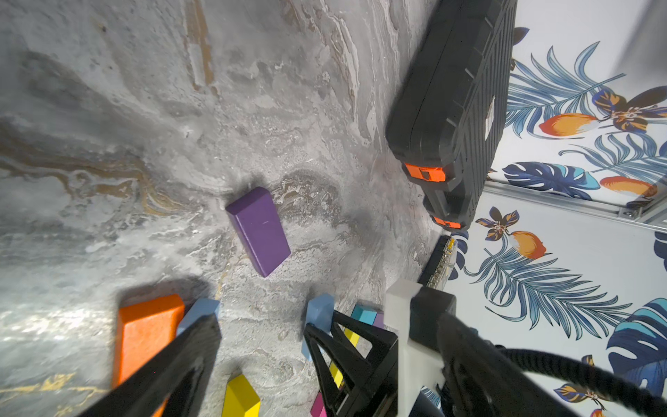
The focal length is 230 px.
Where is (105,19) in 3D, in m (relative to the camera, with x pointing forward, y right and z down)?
(0.098, -0.094, -0.070)

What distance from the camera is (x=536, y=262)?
0.689m

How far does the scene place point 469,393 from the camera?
0.080m

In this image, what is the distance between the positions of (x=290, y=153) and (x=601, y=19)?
479mm

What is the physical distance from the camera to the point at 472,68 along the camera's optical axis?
25.7 centimetres

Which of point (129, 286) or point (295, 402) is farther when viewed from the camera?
point (295, 402)

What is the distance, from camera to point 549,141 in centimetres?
55.3

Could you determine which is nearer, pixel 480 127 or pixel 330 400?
pixel 330 400

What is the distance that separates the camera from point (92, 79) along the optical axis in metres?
0.099

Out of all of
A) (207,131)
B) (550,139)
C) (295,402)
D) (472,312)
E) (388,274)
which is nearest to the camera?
(207,131)

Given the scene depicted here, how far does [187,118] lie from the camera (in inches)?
5.09

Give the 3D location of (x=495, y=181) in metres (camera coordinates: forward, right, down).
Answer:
(0.807, 0.581, -0.052)

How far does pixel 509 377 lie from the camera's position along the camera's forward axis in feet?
0.206

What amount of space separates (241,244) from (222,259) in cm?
1.6

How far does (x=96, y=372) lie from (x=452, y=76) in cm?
36.4

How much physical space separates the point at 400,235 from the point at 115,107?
1.311 ft

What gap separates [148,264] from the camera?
13.3cm

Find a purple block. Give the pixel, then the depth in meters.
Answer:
(259, 231), 0.166 meters
